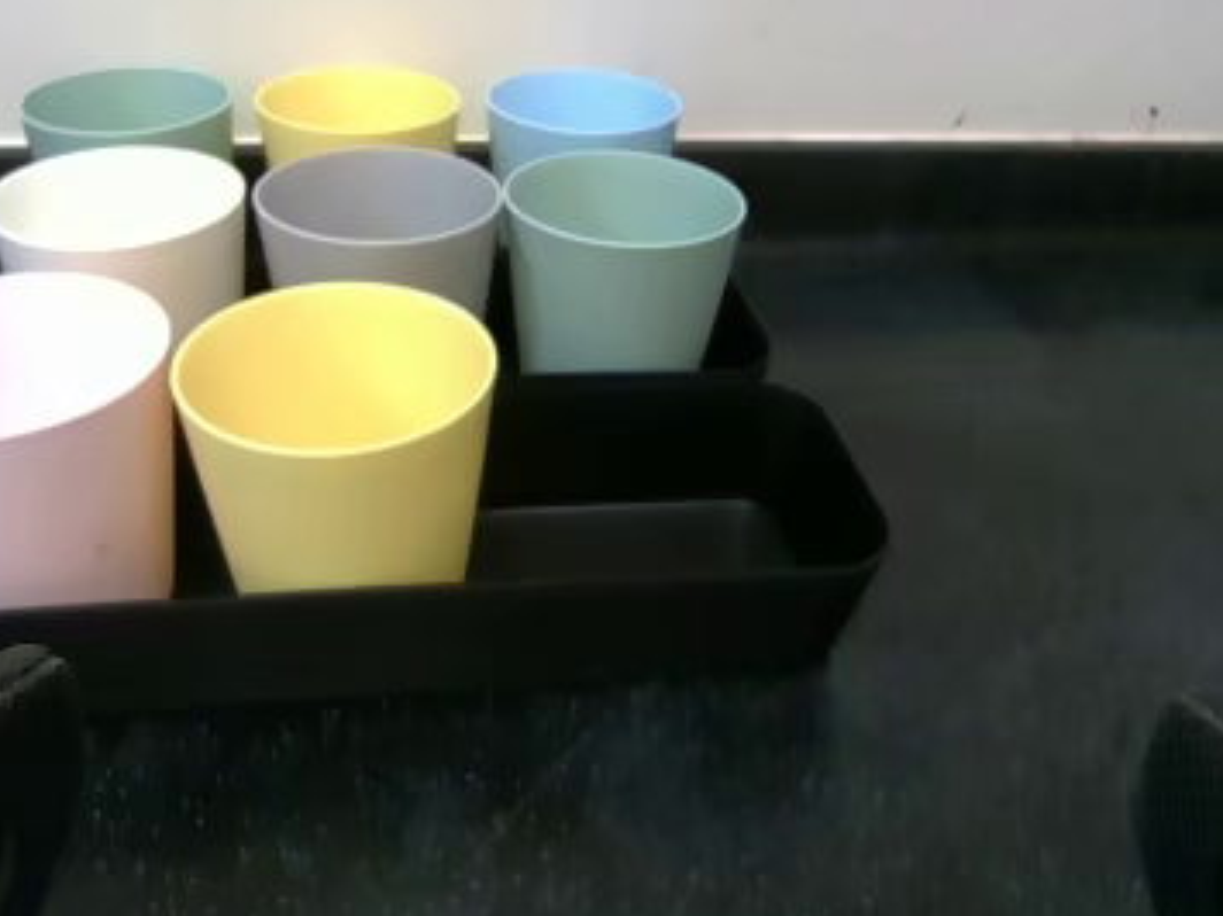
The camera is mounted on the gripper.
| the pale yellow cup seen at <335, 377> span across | 6 cm |
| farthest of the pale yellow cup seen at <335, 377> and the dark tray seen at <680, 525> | The dark tray |
